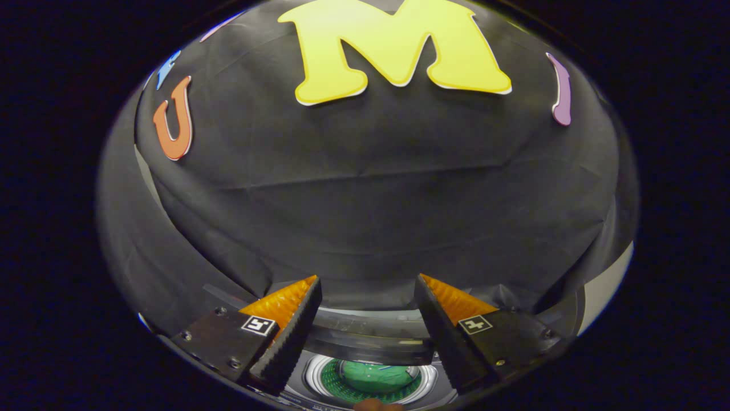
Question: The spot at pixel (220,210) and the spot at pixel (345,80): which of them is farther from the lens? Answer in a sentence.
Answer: The spot at pixel (220,210) is the farther one.

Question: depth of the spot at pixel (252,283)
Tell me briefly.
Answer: Roughly 82.6 cm.

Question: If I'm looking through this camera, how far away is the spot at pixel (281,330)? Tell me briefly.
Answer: Depth: 6.5 cm.

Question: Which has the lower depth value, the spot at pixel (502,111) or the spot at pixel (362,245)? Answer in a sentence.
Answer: The spot at pixel (502,111) is in front.

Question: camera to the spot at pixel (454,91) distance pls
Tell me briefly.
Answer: About 21.4 cm from the camera.

